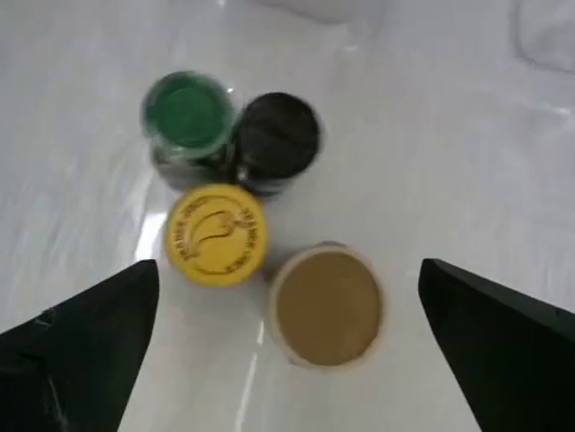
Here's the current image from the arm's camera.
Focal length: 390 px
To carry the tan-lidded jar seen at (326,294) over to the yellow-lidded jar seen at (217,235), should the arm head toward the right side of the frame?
no

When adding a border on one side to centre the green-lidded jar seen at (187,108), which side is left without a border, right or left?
right

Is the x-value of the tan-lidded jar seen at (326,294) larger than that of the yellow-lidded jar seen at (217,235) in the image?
yes

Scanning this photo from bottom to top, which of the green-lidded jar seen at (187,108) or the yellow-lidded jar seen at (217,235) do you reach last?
the green-lidded jar

